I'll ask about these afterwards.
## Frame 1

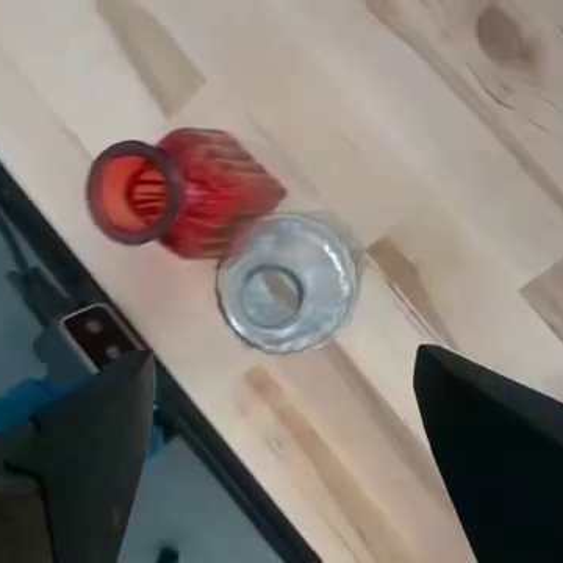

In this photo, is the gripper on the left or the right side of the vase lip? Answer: right
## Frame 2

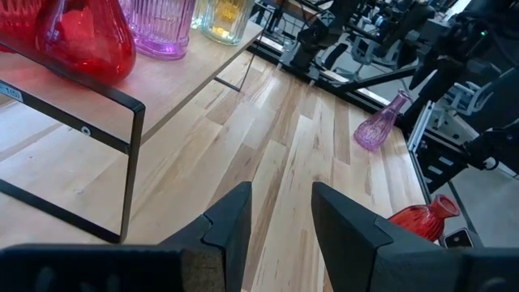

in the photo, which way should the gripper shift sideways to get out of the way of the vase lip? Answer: left
